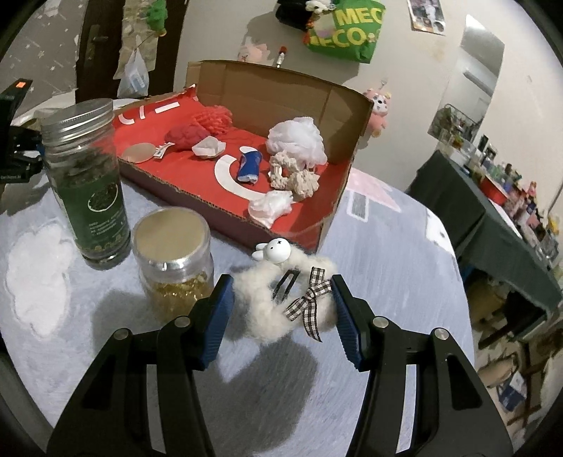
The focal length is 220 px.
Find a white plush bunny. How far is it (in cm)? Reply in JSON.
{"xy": [276, 251], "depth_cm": 11.5}
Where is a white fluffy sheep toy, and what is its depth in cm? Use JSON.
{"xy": [308, 305], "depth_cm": 10.1}
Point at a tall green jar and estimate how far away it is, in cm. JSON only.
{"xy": [96, 218], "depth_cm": 11.2}
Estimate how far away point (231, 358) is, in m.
0.122
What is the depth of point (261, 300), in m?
0.107
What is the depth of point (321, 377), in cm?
12.2
